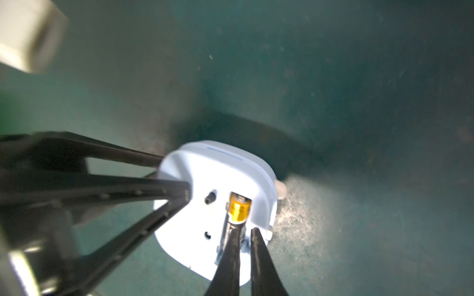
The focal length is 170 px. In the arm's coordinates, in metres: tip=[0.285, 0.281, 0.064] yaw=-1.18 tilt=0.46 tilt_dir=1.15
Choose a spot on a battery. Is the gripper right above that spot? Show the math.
Battery: at (239, 202)
Going straight down, the gripper lands at: (246, 229)
Error right in the image ~ -0.004 m
Error up in the image ~ 0.016 m
Image right, in the arm's axes = (cos(yaw), sin(yaw)) = (cos(-1.18), sin(-1.18)) = (0.381, -0.925)
Image up, in the arm's axes = (-sin(yaw), cos(yaw)) = (0.925, 0.381)
Move = error right * image right + error up * image up = -0.004 * (0.381, -0.925) + 0.016 * (0.925, 0.381) = (0.013, 0.010) m
New position = tip + move = (0.285, 0.281) + (0.013, 0.010) = (0.298, 0.291) m
Length of the move = sqrt(0.013**2 + 0.010**2) = 0.016 m
Lined up (within 0.02 m)? 0.016 < 0.02, so yes
